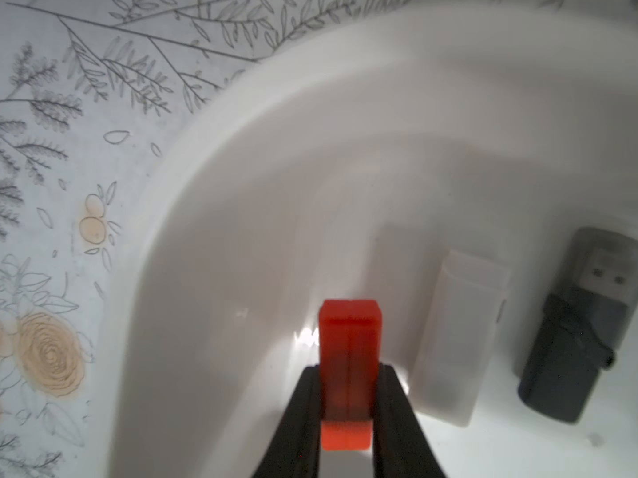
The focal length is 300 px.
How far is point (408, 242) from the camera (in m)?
0.100
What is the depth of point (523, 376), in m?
0.094
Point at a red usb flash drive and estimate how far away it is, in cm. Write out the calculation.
Position in the image: (350, 319)
Edge pixels: (350, 300), (350, 450)
Size in the image = 450 − 300 = 150 px
True size ≈ 4.3 cm
Depth = focal length × true size ÷ size in the image = 300 × 4.3 ÷ 150 = 8.6 cm
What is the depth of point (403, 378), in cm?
10.8
